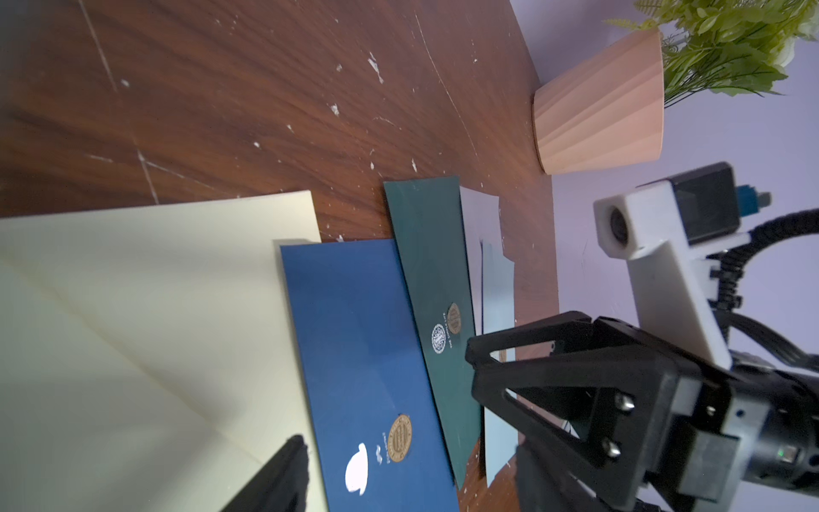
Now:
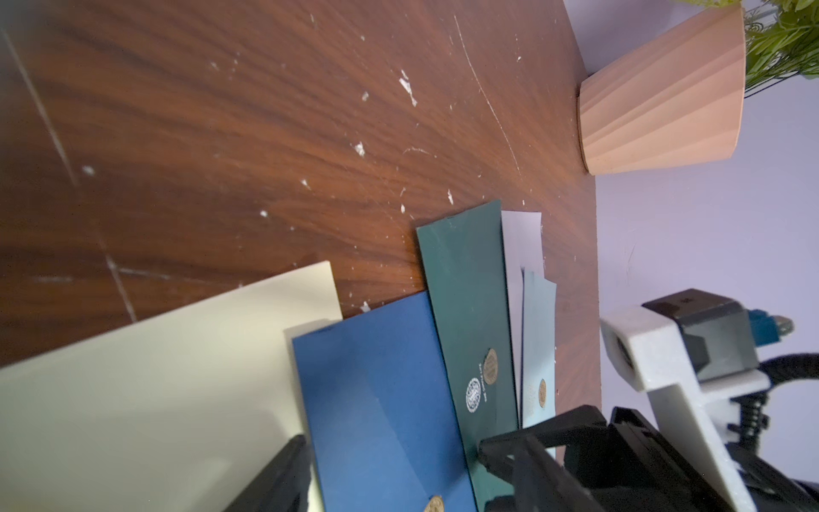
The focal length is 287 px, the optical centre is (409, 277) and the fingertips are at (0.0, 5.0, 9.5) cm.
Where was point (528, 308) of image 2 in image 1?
[487, 277]
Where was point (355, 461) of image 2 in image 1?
[334, 362]
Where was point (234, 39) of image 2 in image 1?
[233, 4]
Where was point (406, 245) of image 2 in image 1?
[375, 197]
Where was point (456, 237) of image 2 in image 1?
[419, 197]
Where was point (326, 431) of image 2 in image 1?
[309, 329]
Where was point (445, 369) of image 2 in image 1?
[412, 309]
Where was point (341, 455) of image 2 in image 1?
[322, 352]
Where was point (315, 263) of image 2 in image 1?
[298, 191]
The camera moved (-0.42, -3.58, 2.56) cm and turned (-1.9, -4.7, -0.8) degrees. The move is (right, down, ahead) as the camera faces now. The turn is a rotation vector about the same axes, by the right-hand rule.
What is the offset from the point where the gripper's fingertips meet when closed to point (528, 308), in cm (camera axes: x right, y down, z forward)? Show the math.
Match in image 1: (487, 277)
Lens distortion: small
Corrected for the turn = (487, 277) rotated by (1.9, 4.7, 0.8) degrees = (513, 269)
Shift in y = 269 - 308 = -39 px
Pixels from centre = 269 - 277 = -8 px
Depth = (focal length * move down - pixels from centre * move ahead) / shift = (287 * (-3.58) - (-8) * 2.56) / (-39) = (-1027.46 - (-20.48)) / (-39) = -1006.98 / (-39) = 25.8 cm
Right of the camera ~ 10.7 cm
Down from the camera ~ 2.5 cm
Offset = (right, down, depth) - fingertips = (10.7, 2.5, 25.8) - (0.0, 5.0, 9.5) = (10.7, -2.5, 16.3) cm
Between the fingers? no
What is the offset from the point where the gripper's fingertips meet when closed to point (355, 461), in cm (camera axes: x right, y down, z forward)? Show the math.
Match in image 1: (334, 362)
Lens distortion: small
Corrected for the turn = (334, 362) rotated by (1.9, 4.7, 0.8) degrees = (358, 349)
Shift in y = 349 - 461 = -112 px
Pixels from centre = 349 - 277 = 72 px
Depth = (focal length * move down - pixels from centre * move ahead) / shift = (287 * (-3.58) - 72 * 2.56) / (-112) = (-1027.46 - 184.32) / (-112) = -1211.78 / (-112) = 10.8 cm
Right of the camera ~ -2.0 cm
Down from the camera ~ 6.4 cm
Offset = (right, down, depth) - fingertips = (-2.0, 6.4, 10.8) - (0.0, 5.0, 9.5) = (-2.0, 1.4, 1.3) cm
Between the fingers? no
